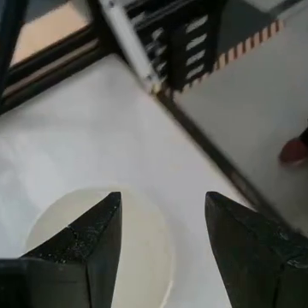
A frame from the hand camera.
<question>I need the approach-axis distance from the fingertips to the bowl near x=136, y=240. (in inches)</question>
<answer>7.1 in</answer>
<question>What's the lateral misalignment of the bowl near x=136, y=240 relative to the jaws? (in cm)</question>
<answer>1.3 cm left</answer>
